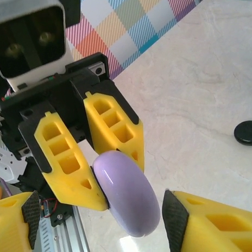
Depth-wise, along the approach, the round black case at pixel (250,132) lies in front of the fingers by 265mm.
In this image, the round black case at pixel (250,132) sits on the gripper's right.
